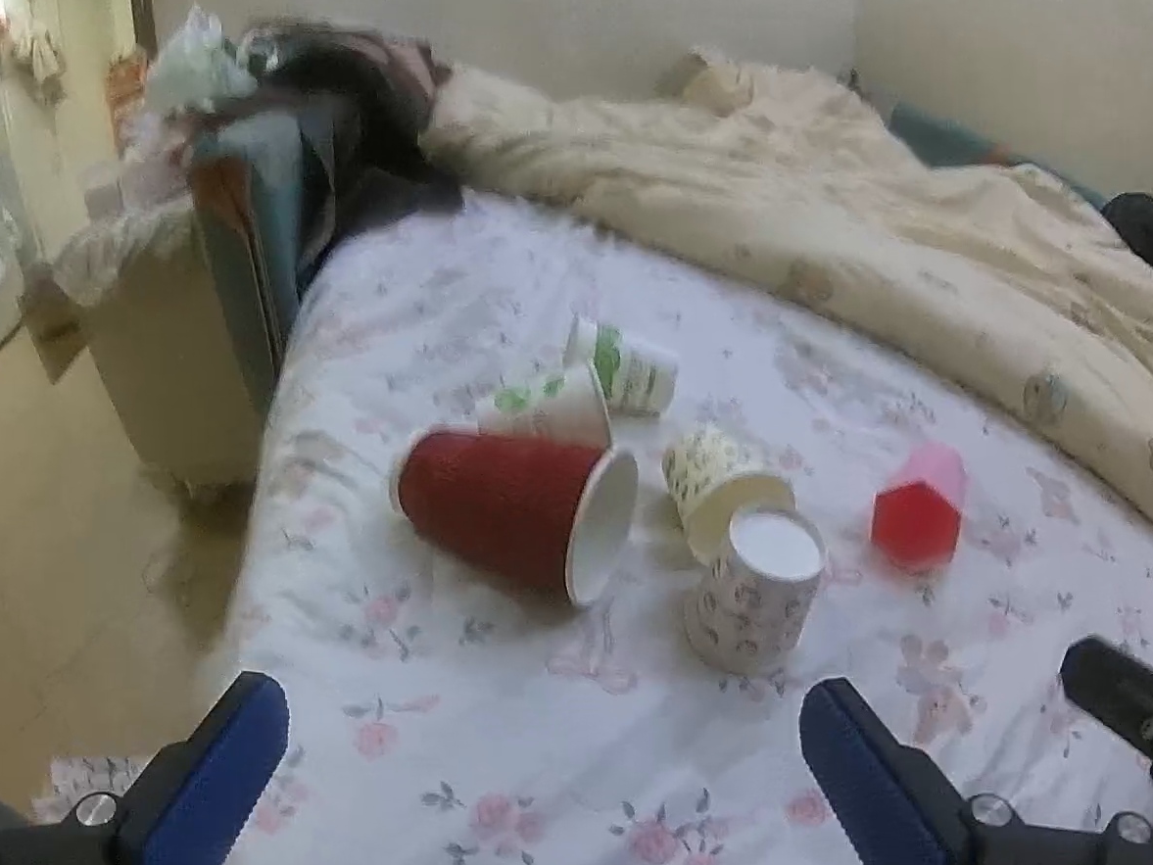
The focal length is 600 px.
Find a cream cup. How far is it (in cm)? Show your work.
Position in the image: (720, 483)
Edges: (676, 514), (756, 458)
Size in the image = sqrt((756 - 676)**2 + (514 - 458)**2) = 98 px
True size ~ 5.6 cm
Distance = focal length * true size / size in the image = 600 * 5.6 / 98 = 34.3 cm
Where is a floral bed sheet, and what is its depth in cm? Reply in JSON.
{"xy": [541, 807], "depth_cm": 24.0}
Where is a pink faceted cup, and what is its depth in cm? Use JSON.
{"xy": [920, 507], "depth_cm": 33.2}
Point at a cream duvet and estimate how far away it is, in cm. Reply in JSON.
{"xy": [933, 203], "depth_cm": 75.7}
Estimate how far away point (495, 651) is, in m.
0.308
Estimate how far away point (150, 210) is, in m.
0.633
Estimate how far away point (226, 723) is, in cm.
8.5
